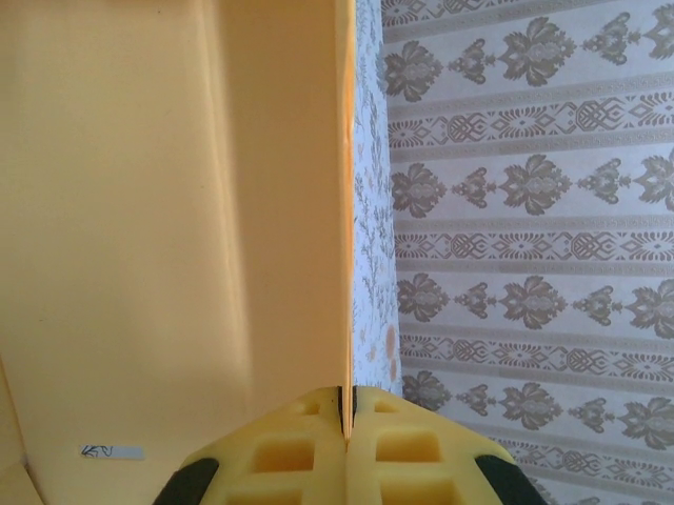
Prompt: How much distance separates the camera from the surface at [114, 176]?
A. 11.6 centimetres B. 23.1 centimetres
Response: A. 11.6 centimetres

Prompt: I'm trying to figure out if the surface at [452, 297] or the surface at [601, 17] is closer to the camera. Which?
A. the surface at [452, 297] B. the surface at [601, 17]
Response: B. the surface at [601, 17]

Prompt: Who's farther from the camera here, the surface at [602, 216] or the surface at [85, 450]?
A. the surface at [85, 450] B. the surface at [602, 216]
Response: B. the surface at [602, 216]

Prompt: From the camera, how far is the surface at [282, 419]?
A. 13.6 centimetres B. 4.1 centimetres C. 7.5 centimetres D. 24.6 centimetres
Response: C. 7.5 centimetres

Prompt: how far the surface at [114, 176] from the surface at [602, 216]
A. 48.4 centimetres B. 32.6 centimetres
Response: A. 48.4 centimetres

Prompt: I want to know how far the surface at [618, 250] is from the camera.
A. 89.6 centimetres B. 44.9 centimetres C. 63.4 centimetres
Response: B. 44.9 centimetres

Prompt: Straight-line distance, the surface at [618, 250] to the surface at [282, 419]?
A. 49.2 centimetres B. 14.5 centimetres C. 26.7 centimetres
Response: A. 49.2 centimetres

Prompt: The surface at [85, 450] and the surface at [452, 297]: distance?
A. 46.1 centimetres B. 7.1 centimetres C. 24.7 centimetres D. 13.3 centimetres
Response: A. 46.1 centimetres

